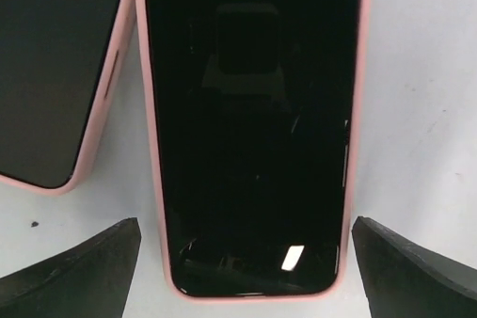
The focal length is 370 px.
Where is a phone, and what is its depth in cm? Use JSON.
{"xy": [251, 33], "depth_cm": 12.4}
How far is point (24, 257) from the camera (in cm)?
16.0
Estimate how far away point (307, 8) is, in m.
0.121
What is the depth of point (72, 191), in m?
0.151
